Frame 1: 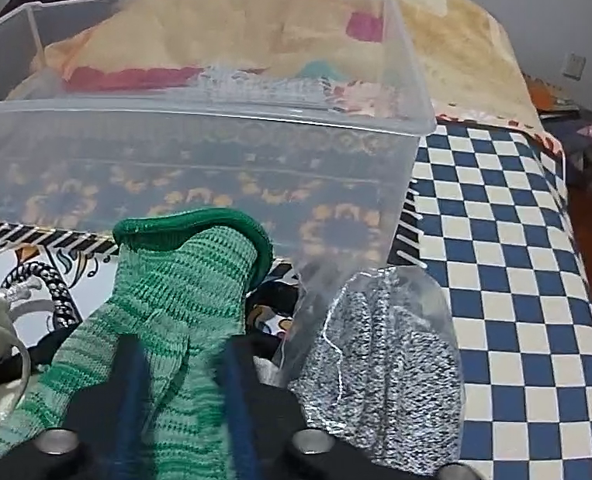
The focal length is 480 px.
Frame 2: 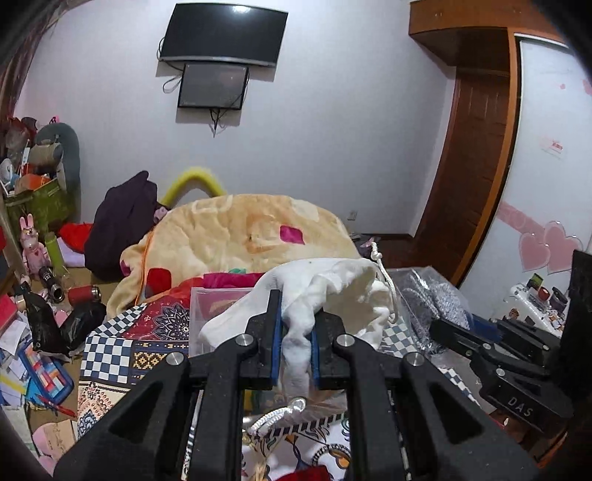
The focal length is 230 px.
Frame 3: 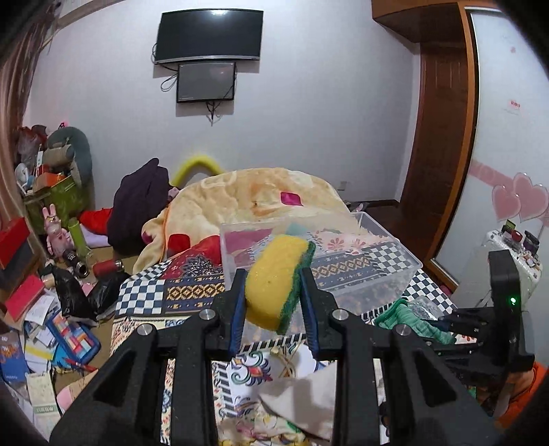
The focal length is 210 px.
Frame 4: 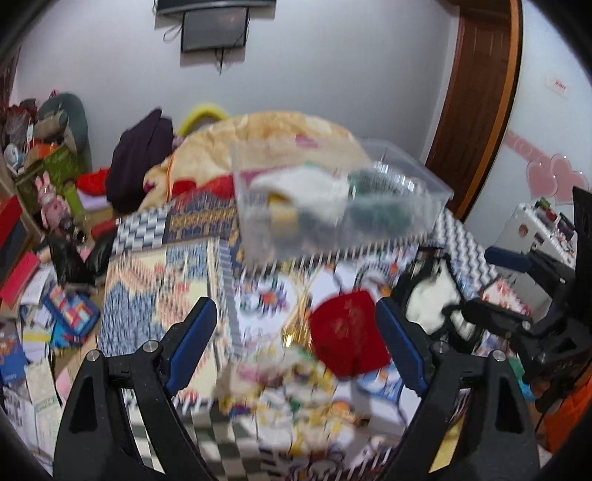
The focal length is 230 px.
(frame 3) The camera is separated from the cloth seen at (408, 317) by 7.4 inches.
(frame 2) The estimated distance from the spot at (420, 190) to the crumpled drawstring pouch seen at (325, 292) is 95.2 inches.
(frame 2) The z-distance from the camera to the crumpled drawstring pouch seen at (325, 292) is 3.8 inches.
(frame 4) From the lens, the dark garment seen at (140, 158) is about 23.6 inches away.
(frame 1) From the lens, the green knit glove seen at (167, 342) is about 4.5 inches away.
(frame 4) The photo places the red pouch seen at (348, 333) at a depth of 6.4 inches.
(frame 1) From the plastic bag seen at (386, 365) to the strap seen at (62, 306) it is 5.1 inches.
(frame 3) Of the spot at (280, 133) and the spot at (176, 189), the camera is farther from the spot at (280, 133).
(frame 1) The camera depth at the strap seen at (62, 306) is 7.0 inches.
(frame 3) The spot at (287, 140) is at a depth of 61.7 inches.
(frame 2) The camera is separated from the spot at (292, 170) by 61.3 inches.
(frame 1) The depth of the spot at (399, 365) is 5.2 inches.
